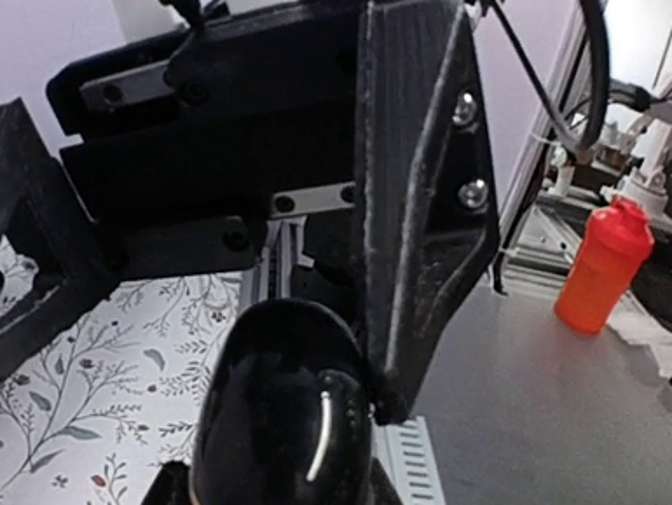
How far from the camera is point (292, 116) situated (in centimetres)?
14.6

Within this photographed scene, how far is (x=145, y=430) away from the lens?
0.404 meters

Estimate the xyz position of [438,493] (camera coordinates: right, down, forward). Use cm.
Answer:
(8.1, 18.5, 43.1)

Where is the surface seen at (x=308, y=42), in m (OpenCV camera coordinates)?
(-0.006, -0.046, 0.127)

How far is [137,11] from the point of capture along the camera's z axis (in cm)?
14.5

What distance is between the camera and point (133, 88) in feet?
0.498

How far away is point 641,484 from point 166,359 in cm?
45.1

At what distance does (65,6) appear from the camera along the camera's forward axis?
0.609 meters

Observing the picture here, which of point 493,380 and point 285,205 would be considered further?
point 493,380

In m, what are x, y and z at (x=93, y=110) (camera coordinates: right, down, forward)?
(-0.070, -0.040, 0.158)

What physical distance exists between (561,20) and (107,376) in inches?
25.13

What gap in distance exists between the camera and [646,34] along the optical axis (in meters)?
2.892

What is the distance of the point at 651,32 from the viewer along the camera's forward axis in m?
2.891

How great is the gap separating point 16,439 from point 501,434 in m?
0.400

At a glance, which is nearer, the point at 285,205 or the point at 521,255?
the point at 285,205

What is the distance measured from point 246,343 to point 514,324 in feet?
2.148

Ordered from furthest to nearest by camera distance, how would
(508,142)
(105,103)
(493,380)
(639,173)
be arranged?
(639,173)
(508,142)
(493,380)
(105,103)

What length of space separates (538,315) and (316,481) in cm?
71.8

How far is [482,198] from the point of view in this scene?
0.426 ft

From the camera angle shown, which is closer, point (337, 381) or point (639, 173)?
point (337, 381)

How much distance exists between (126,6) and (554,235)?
39.13 inches

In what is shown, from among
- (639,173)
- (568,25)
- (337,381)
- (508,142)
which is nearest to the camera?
(337,381)

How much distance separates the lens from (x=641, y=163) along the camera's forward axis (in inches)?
48.24
